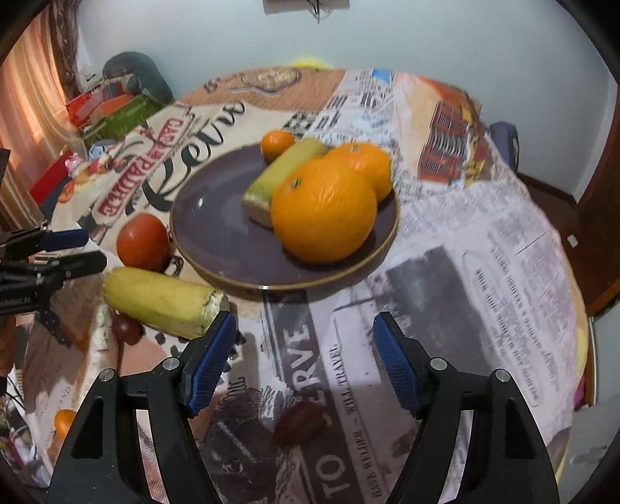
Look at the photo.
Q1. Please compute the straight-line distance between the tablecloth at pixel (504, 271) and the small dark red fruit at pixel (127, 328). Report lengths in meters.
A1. 0.288 meters

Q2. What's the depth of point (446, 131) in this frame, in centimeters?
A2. 26.2 centimeters

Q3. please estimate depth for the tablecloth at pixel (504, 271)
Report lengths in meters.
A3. 0.142 meters

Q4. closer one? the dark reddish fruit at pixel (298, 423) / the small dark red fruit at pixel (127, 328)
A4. the dark reddish fruit

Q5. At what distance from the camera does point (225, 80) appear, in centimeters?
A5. 40.4 centimeters

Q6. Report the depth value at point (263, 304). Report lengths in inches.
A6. 5.9 inches

